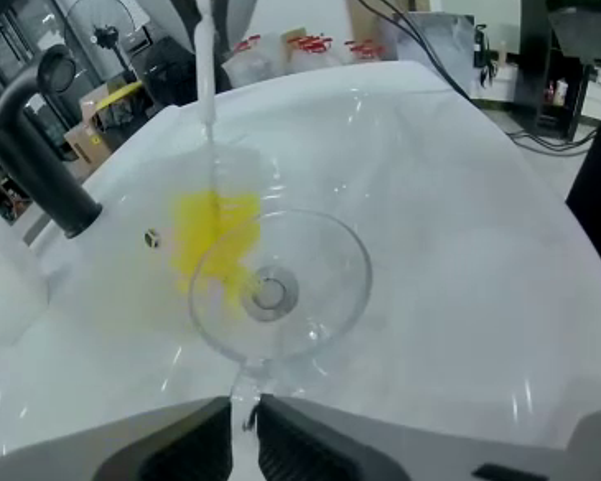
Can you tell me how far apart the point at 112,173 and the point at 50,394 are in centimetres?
24.2

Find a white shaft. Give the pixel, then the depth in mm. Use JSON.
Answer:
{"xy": [206, 55], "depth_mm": 111}

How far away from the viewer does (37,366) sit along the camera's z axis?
0.079 meters

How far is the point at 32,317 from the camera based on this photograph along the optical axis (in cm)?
9.8

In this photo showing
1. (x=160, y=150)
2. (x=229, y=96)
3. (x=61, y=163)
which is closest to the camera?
(x=61, y=163)

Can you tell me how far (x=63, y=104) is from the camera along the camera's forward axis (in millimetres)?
1981

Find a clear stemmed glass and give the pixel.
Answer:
(275, 292)

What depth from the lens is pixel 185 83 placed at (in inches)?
53.12

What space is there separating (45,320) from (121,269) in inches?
2.57

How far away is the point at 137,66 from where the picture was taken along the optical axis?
1.262 m

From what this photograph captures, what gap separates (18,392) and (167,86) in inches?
72.37

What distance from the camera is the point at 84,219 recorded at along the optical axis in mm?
163

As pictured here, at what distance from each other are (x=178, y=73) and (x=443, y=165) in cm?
173.5

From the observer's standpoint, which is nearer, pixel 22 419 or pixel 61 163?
pixel 22 419

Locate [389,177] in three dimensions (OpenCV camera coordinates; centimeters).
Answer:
(5.3, -3.8, 15.0)

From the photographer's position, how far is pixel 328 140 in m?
0.192

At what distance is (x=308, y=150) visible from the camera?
186mm

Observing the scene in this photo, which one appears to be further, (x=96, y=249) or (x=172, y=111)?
(x=172, y=111)

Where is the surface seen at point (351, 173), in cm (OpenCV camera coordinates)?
(3.3, -4.3, 16.3)
